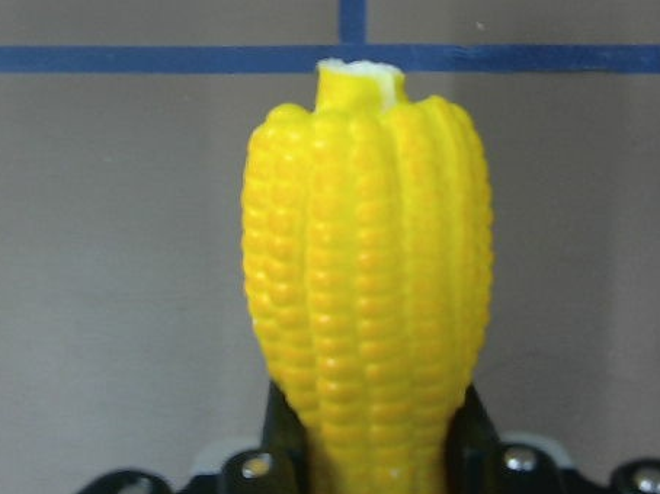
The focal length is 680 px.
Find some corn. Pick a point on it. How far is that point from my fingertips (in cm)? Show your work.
Where the fingertips would meet: pixel (368, 406), depth ≈ 16.0 cm
Corn: pixel (365, 196), depth ≈ 12.7 cm
Ahead = object depth − fingertip depth = 12.7 − 16.0 = -3.3 cm
Right of the fingertips ≈ -0.3 cm
Down from the fingertips ≈ -5.2 cm
Distance = √(ahead² + right² + down²) = √((-3.3)² + (-0.3)² + (-5.2)²) = 6.2 cm
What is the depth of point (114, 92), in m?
0.249
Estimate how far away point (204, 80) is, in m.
0.245
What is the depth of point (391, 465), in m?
0.132
